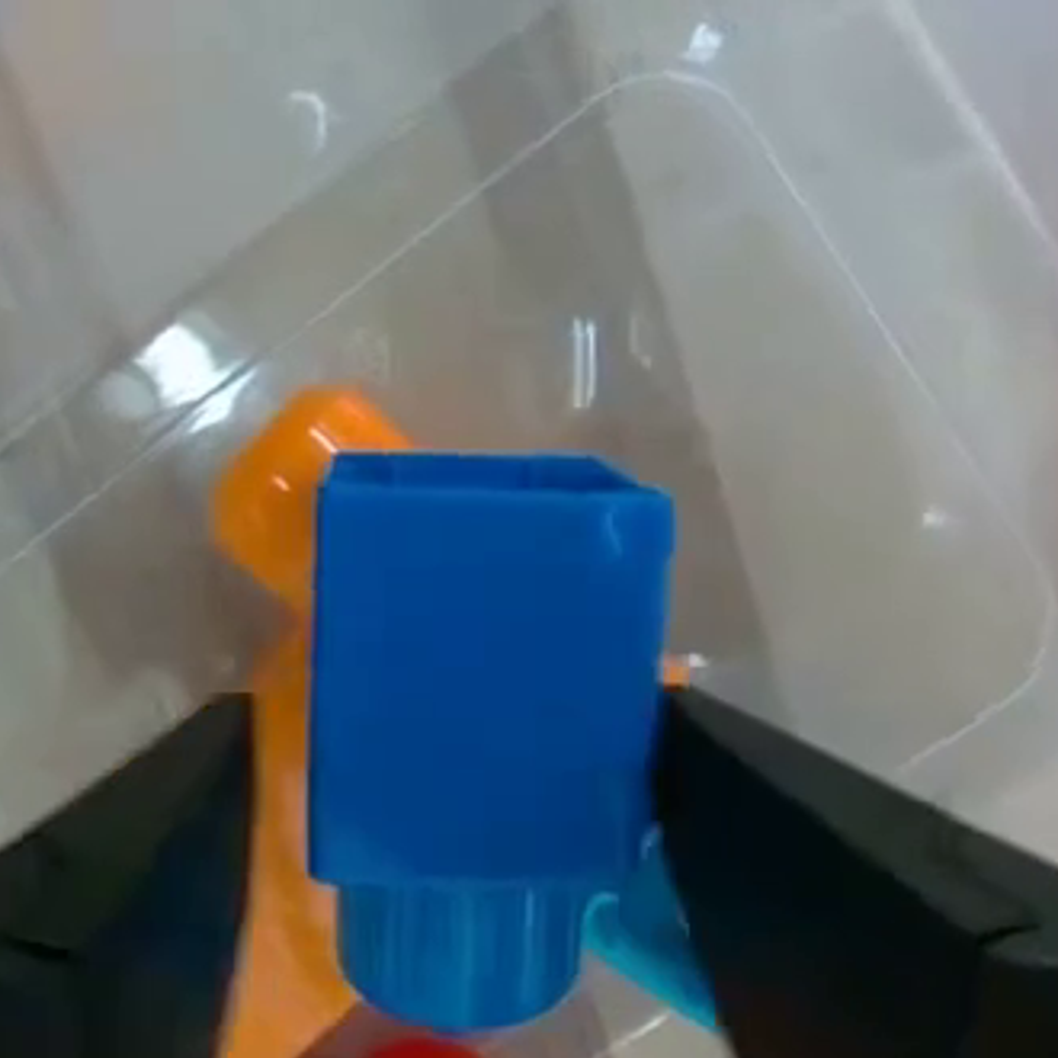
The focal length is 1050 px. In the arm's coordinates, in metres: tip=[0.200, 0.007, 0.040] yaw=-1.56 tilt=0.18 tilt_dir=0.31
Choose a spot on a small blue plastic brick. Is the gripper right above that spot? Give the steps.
Small blue plastic brick: at (492, 556)
Going straight down, the gripper lands at: (479, 748)
Error right in the image ≈ 0.000 m
Error up in the image ≈ 0.023 m
Image right, in the arm's axes = (cos(yaw), sin(yaw)) = (cos(-1.56), sin(-1.56)) = (0.011, -1.000)
Image up, in the arm's axes = (-sin(yaw), cos(yaw)) = (1.000, 0.011)
Move = error right × image right + error up × image up = 0.000 × (0.011, -1.000) + 0.023 × (1.000, 0.011) = (0.023, 0.000) m
Goal = tip + move = (0.200, 0.007) + (0.023, 0.000) = (0.223, 0.007) m
Length of the move = √(0.023² + 0.000²) = 0.023 m
Lined up (within 0.02 m)? 0.023 ≥ 0.02, so no
